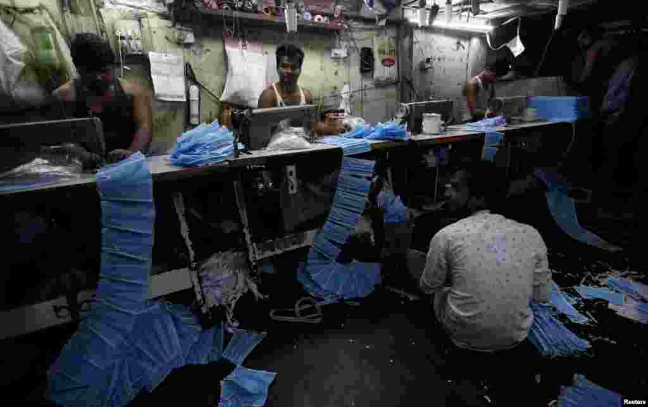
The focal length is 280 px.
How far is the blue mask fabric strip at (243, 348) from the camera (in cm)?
211.5
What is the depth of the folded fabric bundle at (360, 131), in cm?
265.4
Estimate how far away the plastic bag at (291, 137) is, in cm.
227.3
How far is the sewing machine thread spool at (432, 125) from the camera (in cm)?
287.1
